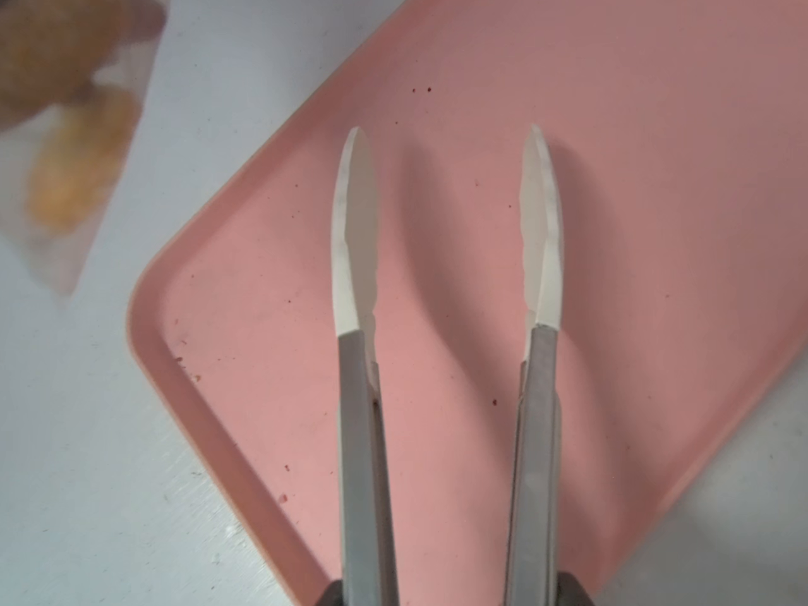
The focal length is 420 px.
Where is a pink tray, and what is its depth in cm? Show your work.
Pixel: (757, 109)
Edges: (352, 56), (748, 411)
Size in the image = sqrt((748 - 352)^2 + (411 - 56)^2) = 532 px
Physical size ≈ 23.0 cm
Distance from the camera = focal length * physical size / size in the image = 420 * 23.0 / 532 = 18.2 cm
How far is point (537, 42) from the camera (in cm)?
20.2
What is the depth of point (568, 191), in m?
0.176
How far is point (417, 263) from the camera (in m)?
0.181
